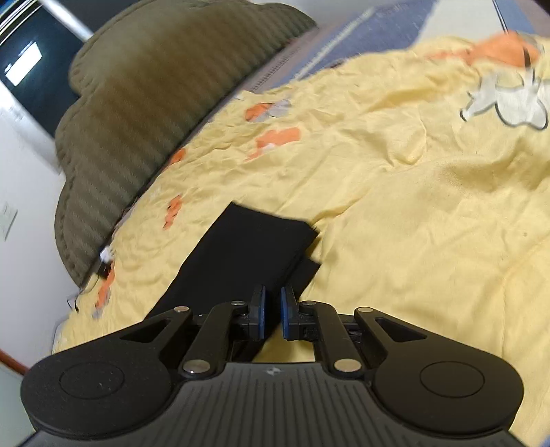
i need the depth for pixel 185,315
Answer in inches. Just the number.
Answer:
3.3
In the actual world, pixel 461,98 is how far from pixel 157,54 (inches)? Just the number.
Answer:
49.7
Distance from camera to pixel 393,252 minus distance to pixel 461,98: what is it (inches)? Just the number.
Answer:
-0.9
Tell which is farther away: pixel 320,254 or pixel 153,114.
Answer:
pixel 153,114
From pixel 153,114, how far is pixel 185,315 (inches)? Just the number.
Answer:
47.4
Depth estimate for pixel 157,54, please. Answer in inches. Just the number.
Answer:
36.0
